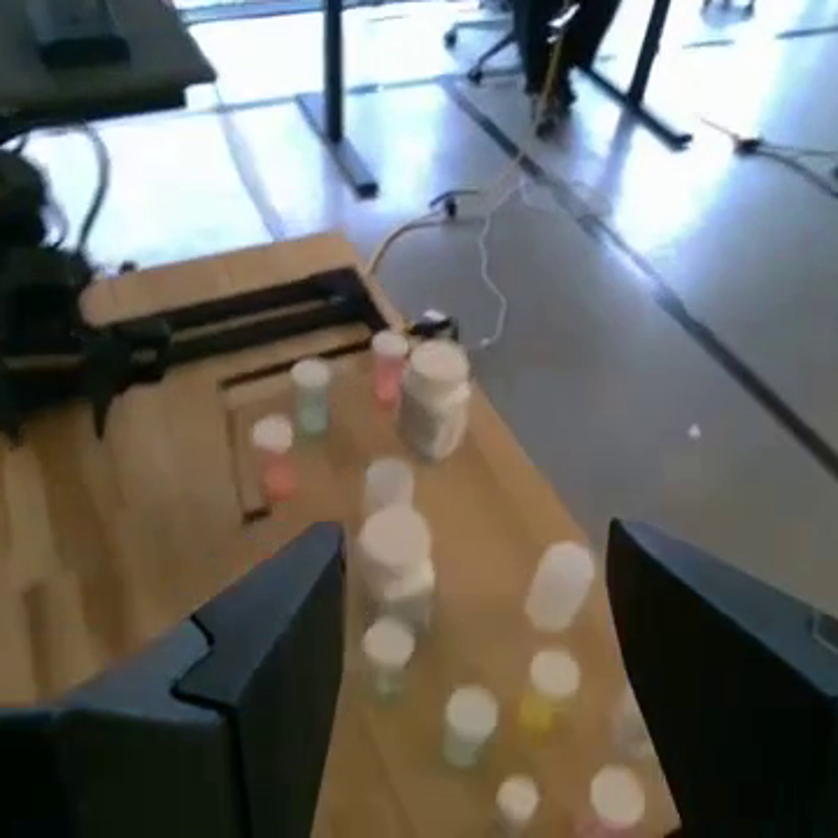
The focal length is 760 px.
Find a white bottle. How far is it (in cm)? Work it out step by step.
Location: (436, 380)
Opposite edges: (428, 457), (441, 341)
Apparent size = sqrt((441 - 428)**2 + (457 - 341)**2) = 117 px
Real size ~ 8.8 cm
Distance from the camera = focal length * real size / apparent size = 760 * 8.8 / 117 = 57.2 cm
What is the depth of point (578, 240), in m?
2.526
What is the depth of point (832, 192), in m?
2.837
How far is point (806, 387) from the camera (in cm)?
211.1
